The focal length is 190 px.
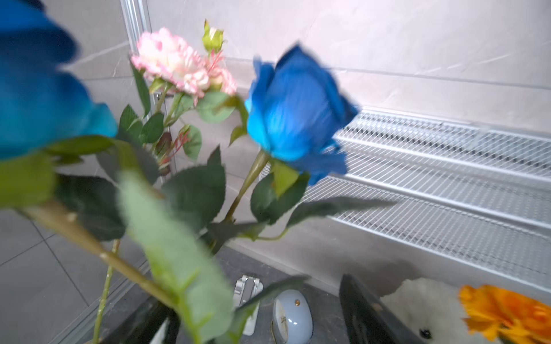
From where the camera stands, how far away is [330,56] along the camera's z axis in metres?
0.310

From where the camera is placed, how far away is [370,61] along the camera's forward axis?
0.292m

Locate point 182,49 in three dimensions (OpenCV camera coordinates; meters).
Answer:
(-0.095, -0.131, 0.219)

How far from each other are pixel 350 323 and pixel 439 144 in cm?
31.8

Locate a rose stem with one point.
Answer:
(89, 241)

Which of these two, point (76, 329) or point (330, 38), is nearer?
point (330, 38)

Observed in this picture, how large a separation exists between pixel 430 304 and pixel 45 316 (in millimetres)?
711

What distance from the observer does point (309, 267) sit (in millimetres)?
523

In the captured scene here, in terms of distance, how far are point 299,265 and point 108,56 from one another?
0.635 metres

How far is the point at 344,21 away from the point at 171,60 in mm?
251

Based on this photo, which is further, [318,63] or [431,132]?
[431,132]

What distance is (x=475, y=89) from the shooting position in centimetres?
25.8

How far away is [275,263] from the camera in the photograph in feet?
1.807

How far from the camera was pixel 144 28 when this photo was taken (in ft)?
1.362

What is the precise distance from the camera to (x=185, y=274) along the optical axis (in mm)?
73

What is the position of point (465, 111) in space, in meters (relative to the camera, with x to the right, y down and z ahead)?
(0.284, -0.080, 0.272)

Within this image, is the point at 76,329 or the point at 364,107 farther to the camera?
the point at 76,329

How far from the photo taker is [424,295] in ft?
0.946
